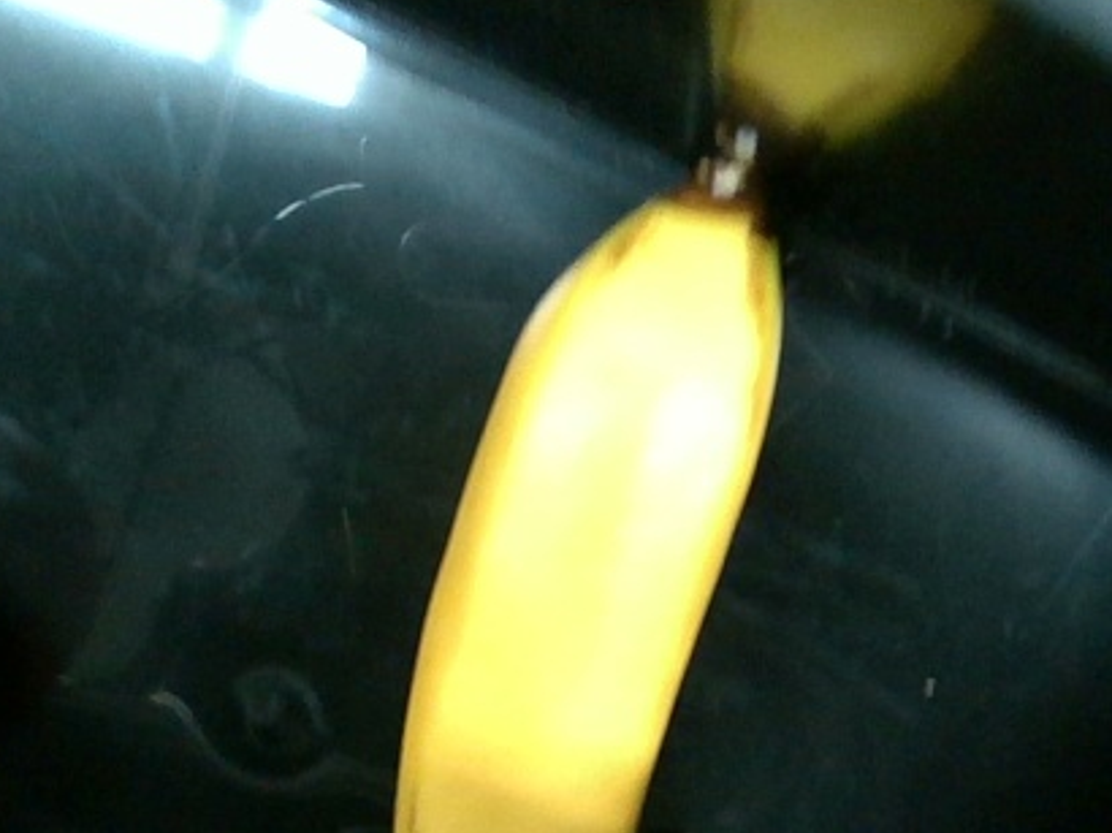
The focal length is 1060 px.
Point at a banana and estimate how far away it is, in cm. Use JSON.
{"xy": [617, 454], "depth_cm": 11.8}
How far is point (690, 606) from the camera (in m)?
0.13
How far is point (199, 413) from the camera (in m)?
0.17
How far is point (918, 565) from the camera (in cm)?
16.2
